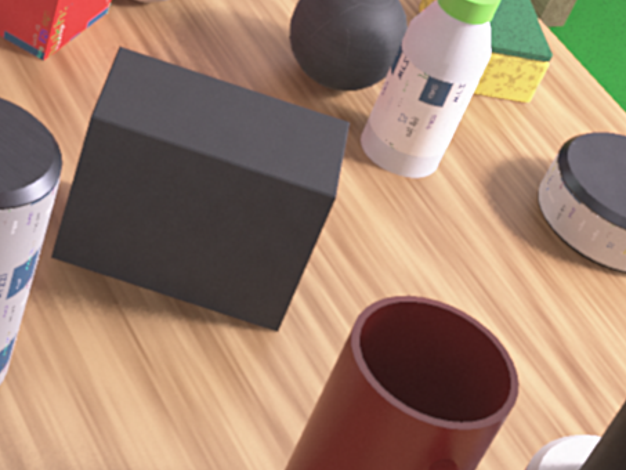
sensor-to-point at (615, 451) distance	62.1 centimetres
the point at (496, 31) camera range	91.0 centimetres
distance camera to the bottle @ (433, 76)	79.8 centimetres
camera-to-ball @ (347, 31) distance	83.4 centimetres
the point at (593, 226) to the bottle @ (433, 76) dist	11.7 centimetres
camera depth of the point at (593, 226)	82.1 centimetres
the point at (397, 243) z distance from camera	79.6 centimetres
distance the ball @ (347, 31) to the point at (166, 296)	20.4 centimetres
